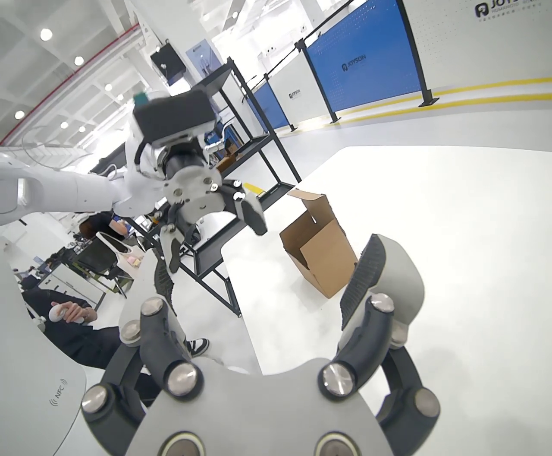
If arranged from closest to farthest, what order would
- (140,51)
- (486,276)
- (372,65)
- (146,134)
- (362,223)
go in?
(146,134) → (486,276) → (362,223) → (372,65) → (140,51)

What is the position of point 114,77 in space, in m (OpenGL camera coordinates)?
(-3.102, 3.002, -3.885)

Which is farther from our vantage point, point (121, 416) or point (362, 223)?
point (362, 223)

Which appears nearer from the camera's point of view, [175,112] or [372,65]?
[175,112]

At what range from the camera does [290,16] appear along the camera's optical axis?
382.9 centimetres

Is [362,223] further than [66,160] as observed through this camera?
No

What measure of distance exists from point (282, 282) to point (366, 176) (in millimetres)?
358

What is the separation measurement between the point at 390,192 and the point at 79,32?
16.315 feet

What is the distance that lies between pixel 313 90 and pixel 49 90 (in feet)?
14.903

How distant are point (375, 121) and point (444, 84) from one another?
29.22 inches

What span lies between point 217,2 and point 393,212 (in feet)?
17.400

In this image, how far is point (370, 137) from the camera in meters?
2.210

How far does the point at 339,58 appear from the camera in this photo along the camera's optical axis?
260.5 centimetres

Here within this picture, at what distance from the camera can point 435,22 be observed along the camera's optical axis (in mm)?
1597

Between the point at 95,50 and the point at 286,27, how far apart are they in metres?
3.581

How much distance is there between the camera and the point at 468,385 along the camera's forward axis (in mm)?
194

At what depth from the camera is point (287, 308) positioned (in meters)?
0.391

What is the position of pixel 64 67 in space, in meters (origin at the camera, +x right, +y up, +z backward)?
(-3.473, 2.724, -3.127)

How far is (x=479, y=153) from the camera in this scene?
390 millimetres

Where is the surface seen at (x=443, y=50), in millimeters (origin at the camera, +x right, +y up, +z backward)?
(1569, 1609, -1685)

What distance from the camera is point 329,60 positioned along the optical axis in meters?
2.741

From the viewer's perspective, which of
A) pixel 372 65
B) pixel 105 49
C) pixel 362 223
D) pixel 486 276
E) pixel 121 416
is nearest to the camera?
pixel 121 416

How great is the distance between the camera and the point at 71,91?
334.2 cm
